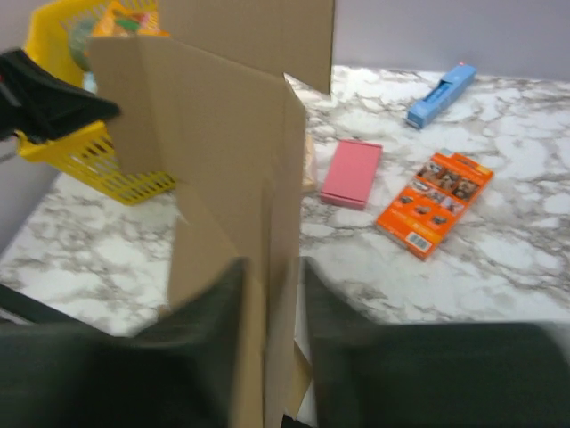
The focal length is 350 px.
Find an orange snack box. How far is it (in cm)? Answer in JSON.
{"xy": [450, 182], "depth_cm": 58.2}
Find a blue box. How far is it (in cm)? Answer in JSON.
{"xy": [456, 80], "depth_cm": 66.9}
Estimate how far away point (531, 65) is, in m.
0.66
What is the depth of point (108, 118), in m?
0.44
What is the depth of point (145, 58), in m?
0.40
